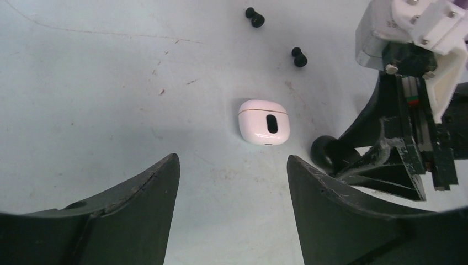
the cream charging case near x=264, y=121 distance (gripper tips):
0.08 metres
